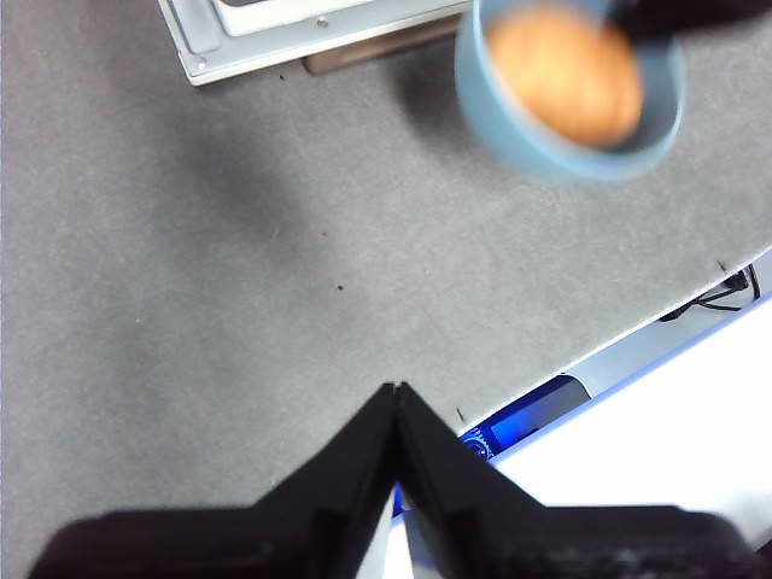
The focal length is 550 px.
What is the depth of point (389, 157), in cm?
36.3
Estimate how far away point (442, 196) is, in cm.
36.4
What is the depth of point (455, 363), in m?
0.342
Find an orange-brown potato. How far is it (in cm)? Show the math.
Location: (567, 65)
Edges: (532, 113), (608, 24)
Apparent size = √((608 - 532)² + (113 - 24)²) = 117 px
Real size ≈ 6.2 cm
Distance = focal length · real size / apparent size = 550 · 6.2 / 117 = 29.1 cm
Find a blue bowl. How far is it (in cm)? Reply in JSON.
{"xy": [513, 133], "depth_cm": 26.1}
